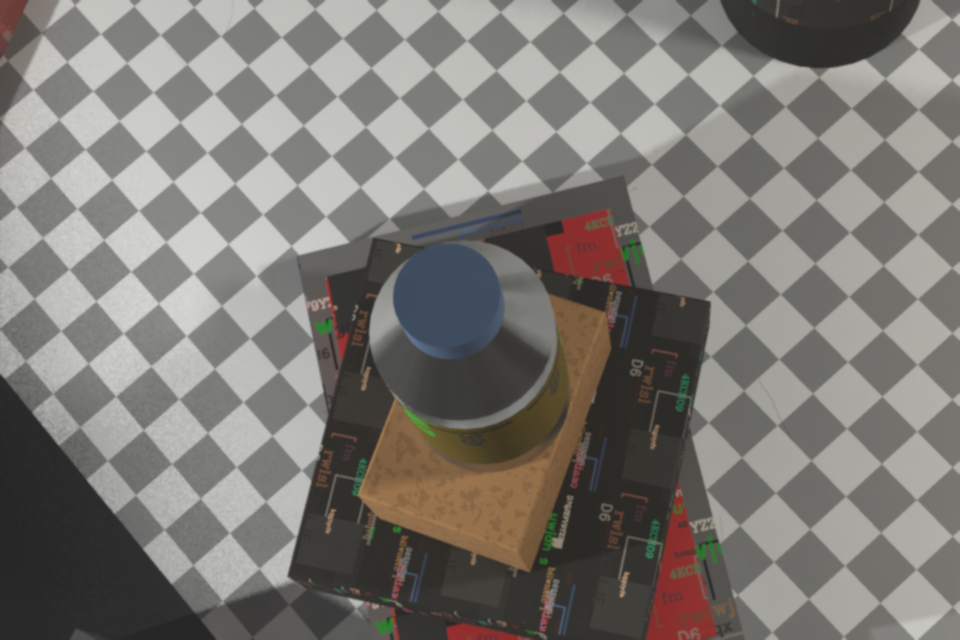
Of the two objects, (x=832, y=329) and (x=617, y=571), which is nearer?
(x=617, y=571)

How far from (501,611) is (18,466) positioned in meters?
0.231

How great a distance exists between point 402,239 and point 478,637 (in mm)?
166

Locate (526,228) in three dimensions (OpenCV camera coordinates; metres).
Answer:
(0.019, -0.037, 0.730)

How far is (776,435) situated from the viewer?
0.716 meters

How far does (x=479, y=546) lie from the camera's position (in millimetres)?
619

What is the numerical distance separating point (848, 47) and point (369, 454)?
0.262m

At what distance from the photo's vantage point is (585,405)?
641 millimetres

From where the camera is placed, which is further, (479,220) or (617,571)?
(479,220)

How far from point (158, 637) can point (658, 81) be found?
31.0 cm

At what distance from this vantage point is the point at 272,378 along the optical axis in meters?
0.745

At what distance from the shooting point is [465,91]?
770 mm

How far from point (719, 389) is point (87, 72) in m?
0.310

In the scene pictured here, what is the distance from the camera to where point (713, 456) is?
2.350 feet

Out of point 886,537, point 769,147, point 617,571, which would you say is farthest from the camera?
point 769,147

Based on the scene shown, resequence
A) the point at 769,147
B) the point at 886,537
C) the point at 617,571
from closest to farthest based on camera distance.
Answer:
the point at 617,571
the point at 886,537
the point at 769,147

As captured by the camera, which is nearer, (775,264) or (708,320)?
(708,320)

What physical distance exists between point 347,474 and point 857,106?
0.268m

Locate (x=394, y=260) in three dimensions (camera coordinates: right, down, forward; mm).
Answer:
(-32, -23, 679)

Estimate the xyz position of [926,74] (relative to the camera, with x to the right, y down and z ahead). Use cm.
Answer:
(18.6, -10.3, 75.0)

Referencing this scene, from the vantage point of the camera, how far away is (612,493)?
64.6 centimetres

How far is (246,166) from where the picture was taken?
771 millimetres

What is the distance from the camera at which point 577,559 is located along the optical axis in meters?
0.641
